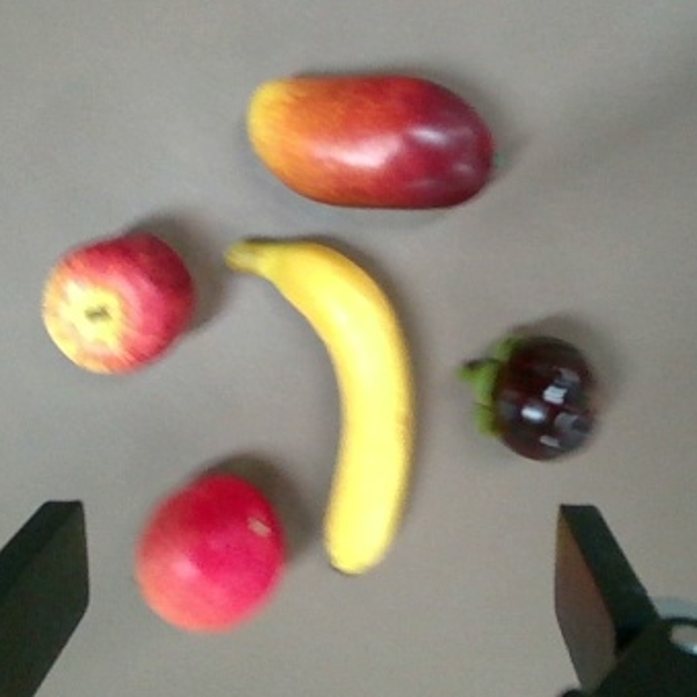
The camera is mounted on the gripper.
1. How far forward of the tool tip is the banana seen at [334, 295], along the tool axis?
24.1 cm
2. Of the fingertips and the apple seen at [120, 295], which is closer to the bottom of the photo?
the fingertips
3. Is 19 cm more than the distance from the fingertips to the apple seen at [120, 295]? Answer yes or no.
no
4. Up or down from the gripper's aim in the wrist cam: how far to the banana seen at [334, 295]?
up 1.5 cm
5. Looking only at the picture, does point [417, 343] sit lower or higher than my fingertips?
higher
